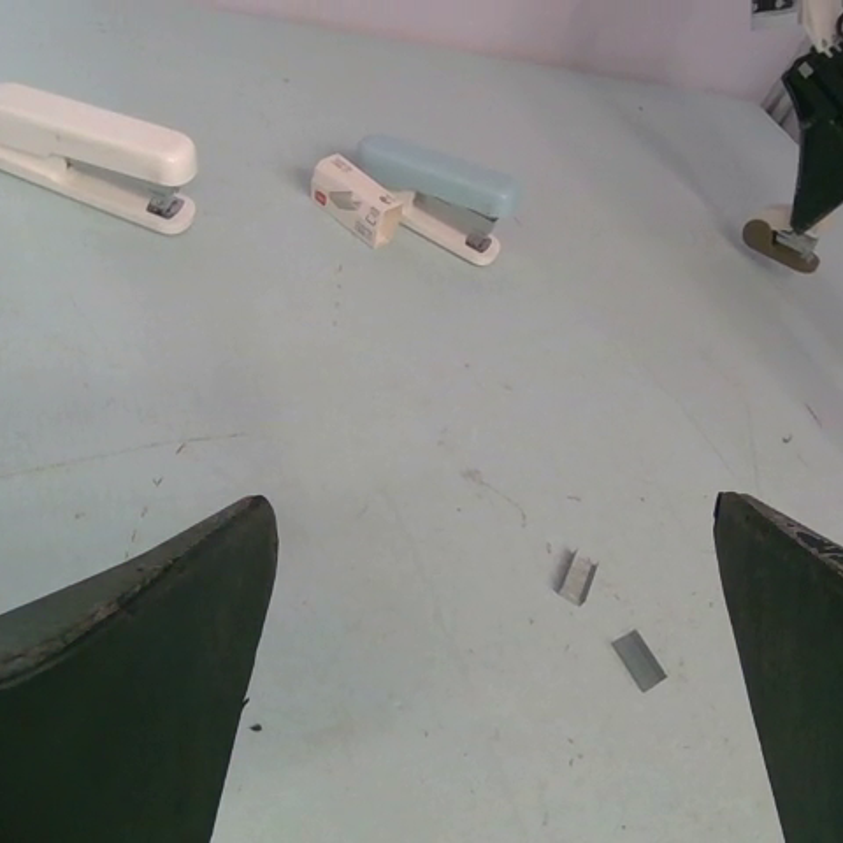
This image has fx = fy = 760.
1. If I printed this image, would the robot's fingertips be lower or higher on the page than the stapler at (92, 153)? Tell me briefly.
In the image, the robot's fingertips appear lower than the stapler at (92, 153).
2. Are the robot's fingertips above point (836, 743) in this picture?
Yes.
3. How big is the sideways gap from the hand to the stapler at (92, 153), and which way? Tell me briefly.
About 7.9 inches left, I think.
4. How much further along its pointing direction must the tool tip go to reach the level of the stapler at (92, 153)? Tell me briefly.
Something like 10.1 inches.
